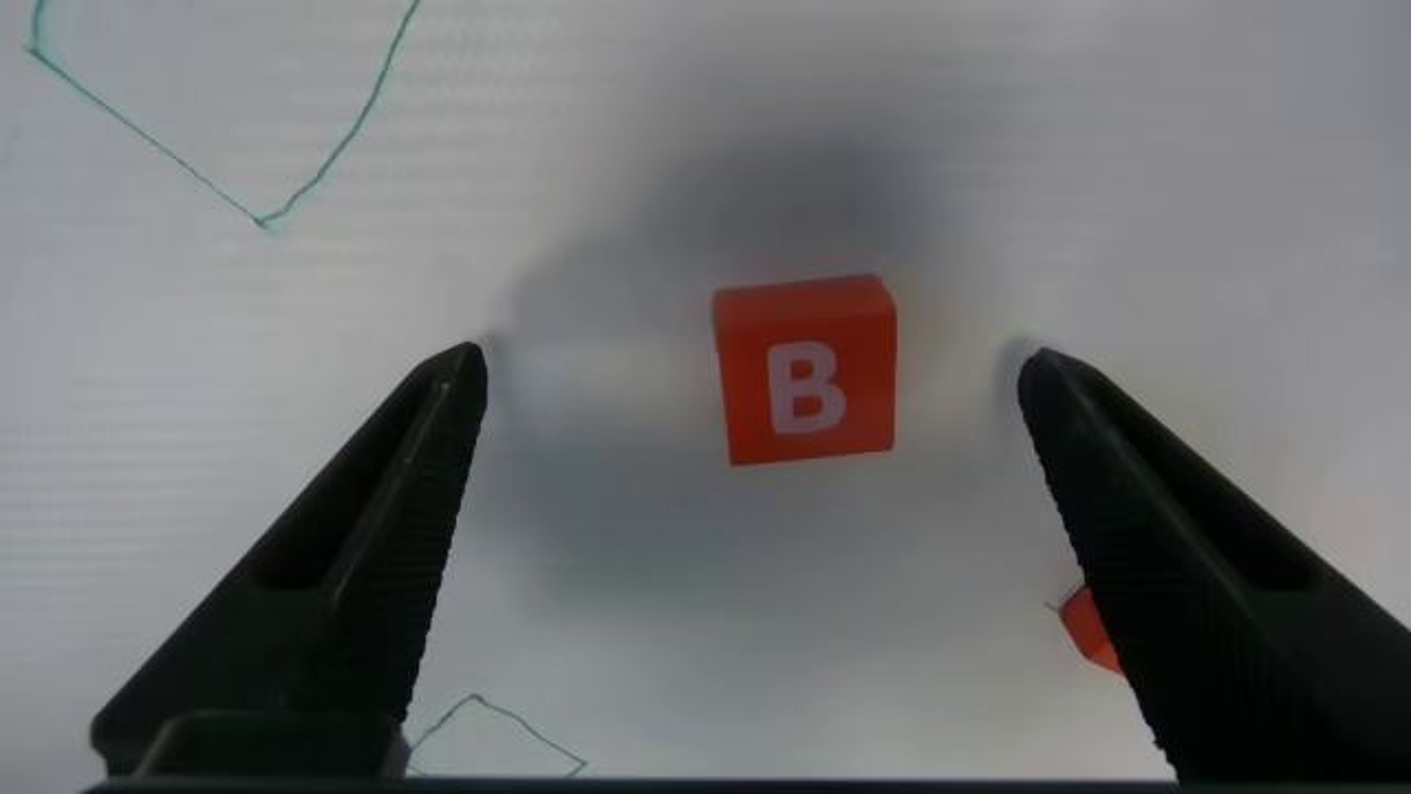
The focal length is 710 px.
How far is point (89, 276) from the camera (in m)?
0.13
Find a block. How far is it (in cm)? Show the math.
Position in the image: (805, 331)
Edge pixels: (721, 378), (897, 360)
Span in pixels = sqrt((897 - 721)^2 + (378 - 360)^2) = 177 px
Physical span ≈ 2.9 cm
Depth = focal length * physical span / span in pixels = 710 * 2.9 / 177 = 11.6 cm
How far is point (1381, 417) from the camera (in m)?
0.15
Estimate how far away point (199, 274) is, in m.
0.13
